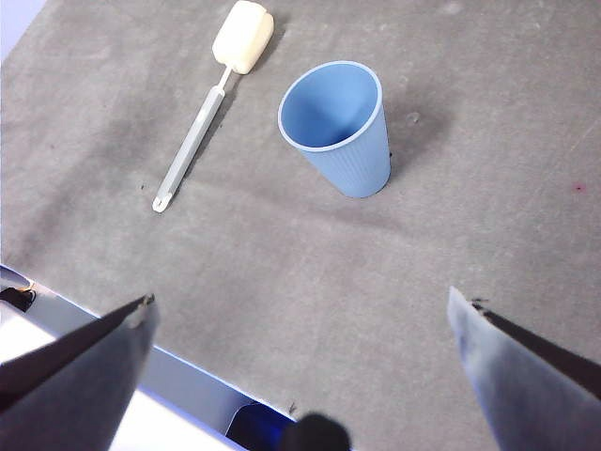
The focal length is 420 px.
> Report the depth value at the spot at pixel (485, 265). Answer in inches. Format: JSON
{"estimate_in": 13.4}
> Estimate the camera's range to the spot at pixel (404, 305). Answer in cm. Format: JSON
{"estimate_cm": 35.2}
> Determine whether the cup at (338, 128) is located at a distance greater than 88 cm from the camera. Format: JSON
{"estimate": false}
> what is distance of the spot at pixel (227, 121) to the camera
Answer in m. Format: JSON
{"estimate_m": 0.505}
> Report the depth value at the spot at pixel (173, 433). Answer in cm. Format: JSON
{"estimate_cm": 38.2}
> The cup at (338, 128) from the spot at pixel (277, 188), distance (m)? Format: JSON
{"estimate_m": 0.091}
